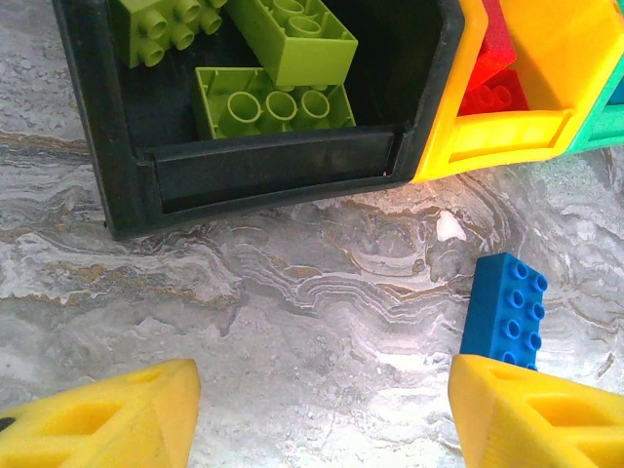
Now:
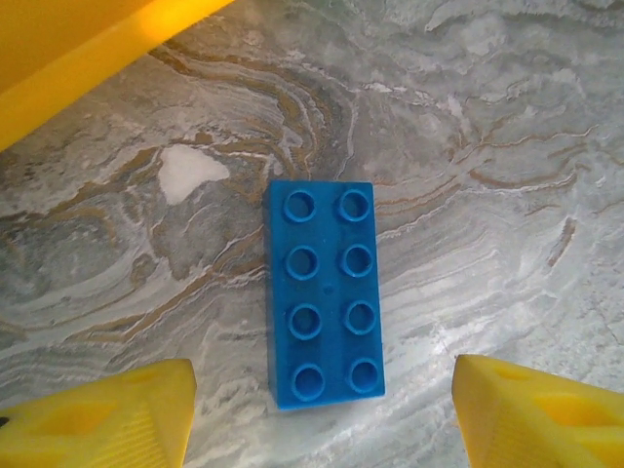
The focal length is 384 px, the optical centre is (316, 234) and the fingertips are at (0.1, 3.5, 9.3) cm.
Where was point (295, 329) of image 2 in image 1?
[509, 330]
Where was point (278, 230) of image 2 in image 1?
[505, 278]
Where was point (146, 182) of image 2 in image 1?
[431, 223]
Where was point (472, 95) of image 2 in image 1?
[576, 258]
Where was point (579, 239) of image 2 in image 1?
[614, 368]
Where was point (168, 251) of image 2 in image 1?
[431, 263]
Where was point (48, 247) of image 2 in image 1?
[383, 231]
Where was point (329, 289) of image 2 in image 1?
[520, 320]
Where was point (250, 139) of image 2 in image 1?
[478, 226]
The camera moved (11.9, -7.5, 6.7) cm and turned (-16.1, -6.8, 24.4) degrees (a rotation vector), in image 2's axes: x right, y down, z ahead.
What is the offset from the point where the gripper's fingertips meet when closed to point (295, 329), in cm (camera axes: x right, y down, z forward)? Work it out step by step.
Match in image 1: (509, 330)
Lens distortion: small
Corrected for the turn = (509, 330) rotated by (16.1, 6.8, -24.4) degrees = (570, 122)
Parallax in x = 570 − 295 = 275 px
Pixels from centre = 570 − 316 = 254 px
Depth = (focal length × move right − pixels from centre × move ahead) / parallax = (384 × 11.9 − 254 × 6.7) / 275 = (4569.6 − 1701.8) / 275 = 2867.8 / 275 = 10.4 cm
Right of the camera = (x − centre x) × depth / focal length = (295 − 316) × 10.4 / 384 = -0.6 cm
Down from the camera = (y − centre y) × depth / focal length = (329 − 234) × 10.4 / 384 = 2.6 cm
Offset = (right, down, depth) − fingertips = (-0.6, 2.6, 10.4) − (0.1, 3.5, 9.3) = (-0.7, -0.9, 1.1) cm
Would the fingertips close on that exact spot? maybe
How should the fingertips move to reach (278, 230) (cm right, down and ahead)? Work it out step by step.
Match in image 1: (505, 278)
Lens distortion: small
Corrected for the turn = (505, 278) rotated by (16.1, 6.8, -24.4) degrees = (551, 69)
Parallax in x = 551 − 278 = 273 px
Pixels from centre = 551 − 316 = 235 px
Depth = (focal length × move right − pixels from centre × move ahead) / parallax = (384 × 11.9 − 235 × 6.7) / 273 = (4569.6 − 1574.5) / 273 = 2995.1 / 273 = 11.0 cm
Right of the camera = (x − centre x) × depth / focal length = (278 − 316) × 11.0 / 384 = -1.1 cm
Down from the camera = (y − centre y) × depth / focal length = (230 − 234) × 11.0 / 384 = -0.1 cm
Offset = (right, down, depth) − fingertips = (-1.1, -0.1, 11.0) − (0.1, 3.5, 9.3) = (-1.2, -3.6, 1.7) cm
Would the fingertips close on that exact spot? no
